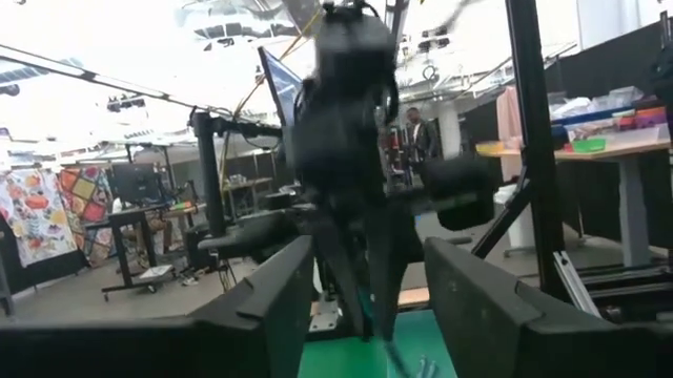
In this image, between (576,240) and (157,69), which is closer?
(576,240)

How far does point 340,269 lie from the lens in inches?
9.05

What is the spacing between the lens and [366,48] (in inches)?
9.37

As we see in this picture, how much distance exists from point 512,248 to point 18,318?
200.27 inches

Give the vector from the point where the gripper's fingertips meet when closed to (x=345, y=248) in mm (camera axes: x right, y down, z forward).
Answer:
(-6, 19, 121)

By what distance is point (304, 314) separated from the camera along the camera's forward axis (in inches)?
3.50

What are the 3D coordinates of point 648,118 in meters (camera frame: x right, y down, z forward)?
(1.650, -0.396, 1.801)

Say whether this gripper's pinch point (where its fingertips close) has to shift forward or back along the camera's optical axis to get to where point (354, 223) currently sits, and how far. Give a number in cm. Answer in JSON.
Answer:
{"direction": "forward", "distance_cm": 12.8}

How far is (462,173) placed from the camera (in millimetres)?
218

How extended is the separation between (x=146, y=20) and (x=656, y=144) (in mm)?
4088

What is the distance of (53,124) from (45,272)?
1.899 m

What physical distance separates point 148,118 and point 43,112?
119.3cm

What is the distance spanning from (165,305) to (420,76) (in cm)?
394.0

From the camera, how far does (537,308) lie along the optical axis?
0.205 feet

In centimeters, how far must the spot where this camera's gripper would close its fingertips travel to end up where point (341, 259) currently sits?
12.3

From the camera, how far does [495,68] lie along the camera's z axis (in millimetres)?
4198

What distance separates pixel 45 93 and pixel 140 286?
273.5 cm

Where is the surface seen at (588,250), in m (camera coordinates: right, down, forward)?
(2.085, 0.489, 2.825)

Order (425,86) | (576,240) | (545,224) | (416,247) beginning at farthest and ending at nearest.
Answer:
(425,86)
(576,240)
(545,224)
(416,247)

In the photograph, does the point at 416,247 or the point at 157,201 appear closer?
the point at 416,247

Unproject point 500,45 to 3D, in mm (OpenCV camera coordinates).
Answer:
(1952, -1785, 4111)

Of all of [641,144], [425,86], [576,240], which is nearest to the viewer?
[641,144]

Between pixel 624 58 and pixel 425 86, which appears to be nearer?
pixel 624 58

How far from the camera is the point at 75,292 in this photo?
4129mm

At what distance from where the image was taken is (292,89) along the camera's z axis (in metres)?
1.026

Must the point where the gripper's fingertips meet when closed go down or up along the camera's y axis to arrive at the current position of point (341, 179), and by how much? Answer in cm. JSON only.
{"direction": "up", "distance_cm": 2.8}

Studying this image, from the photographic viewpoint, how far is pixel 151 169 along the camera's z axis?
12.834 feet
